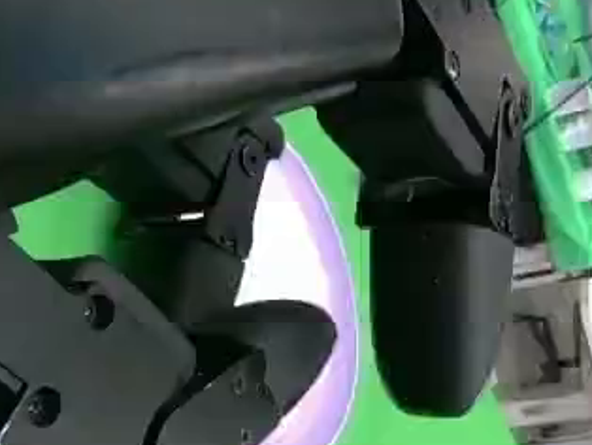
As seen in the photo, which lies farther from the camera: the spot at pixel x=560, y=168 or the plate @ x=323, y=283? spot at pixel x=560, y=168
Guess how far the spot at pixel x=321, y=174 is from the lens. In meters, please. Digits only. 0.537
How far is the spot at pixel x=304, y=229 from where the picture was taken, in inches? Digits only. 18.5
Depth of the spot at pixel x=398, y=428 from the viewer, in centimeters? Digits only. 54.8
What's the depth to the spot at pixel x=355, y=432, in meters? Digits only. 0.492
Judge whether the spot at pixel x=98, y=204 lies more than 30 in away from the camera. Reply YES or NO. NO.
